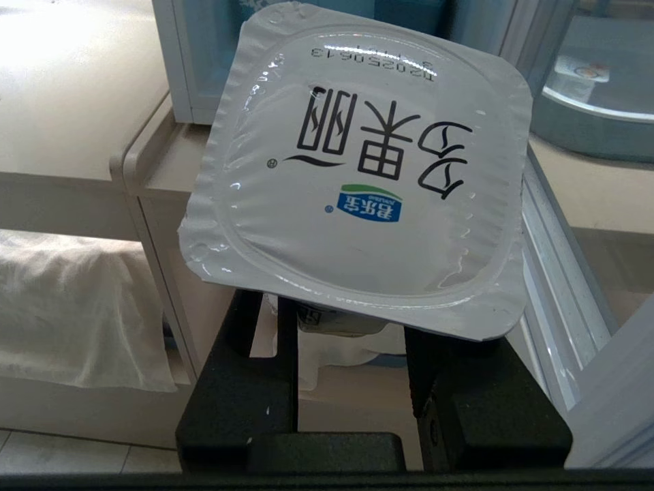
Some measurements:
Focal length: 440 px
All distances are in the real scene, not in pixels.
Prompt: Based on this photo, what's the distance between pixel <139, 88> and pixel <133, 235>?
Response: About 8.8 inches apart.

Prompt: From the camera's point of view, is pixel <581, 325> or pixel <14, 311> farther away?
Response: Pixel <14, 311> is deeper.

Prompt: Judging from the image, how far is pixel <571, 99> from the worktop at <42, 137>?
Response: ~26.2 inches

